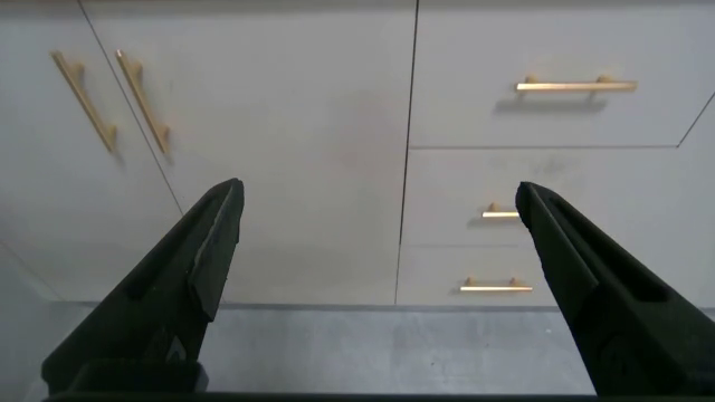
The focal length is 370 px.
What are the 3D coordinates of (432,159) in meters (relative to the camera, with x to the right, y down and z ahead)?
(0.111, -0.061, 0.540)

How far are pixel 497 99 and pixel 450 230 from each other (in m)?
0.251

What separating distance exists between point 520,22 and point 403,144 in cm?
20.2

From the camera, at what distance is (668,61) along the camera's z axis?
0.443 meters

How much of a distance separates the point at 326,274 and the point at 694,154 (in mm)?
638

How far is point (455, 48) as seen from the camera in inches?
16.90

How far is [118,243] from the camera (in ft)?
2.317

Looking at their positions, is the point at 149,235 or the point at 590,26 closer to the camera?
the point at 590,26

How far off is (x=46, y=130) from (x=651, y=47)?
2.654 feet

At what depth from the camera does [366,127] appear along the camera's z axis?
504 mm

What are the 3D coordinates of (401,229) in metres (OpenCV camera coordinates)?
(0.077, 0.051, 0.643)

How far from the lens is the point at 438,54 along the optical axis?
17.11 inches

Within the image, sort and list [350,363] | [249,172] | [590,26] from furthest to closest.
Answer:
1. [350,363]
2. [249,172]
3. [590,26]

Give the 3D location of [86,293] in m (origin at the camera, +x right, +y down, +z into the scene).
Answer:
(-0.628, 0.215, 0.836)

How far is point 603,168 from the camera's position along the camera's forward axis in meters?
0.554

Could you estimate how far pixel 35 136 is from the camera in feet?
1.744

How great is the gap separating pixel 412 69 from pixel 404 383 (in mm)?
642

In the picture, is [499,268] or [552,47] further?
[499,268]

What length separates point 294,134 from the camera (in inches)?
20.27

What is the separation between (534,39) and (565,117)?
129 mm

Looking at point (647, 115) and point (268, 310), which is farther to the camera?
point (268, 310)

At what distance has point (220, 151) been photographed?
0.540 metres

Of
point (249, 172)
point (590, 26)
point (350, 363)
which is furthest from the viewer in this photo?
point (350, 363)
